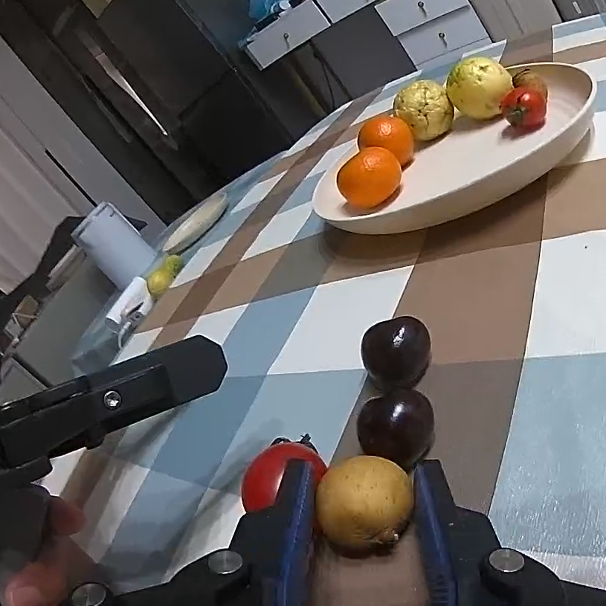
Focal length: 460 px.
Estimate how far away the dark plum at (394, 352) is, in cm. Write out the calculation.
Real size ≈ 2.6 cm
Edge pixels: (362, 356), (430, 349)
Apparent size = √((430 - 362)² + (356 - 349)²) = 68 px
Distance = focal length · real size / apparent size = 460 · 2.6 / 68 = 17.6 cm
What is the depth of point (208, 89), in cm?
211.0
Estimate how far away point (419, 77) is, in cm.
52.8
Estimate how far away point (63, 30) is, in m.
1.904
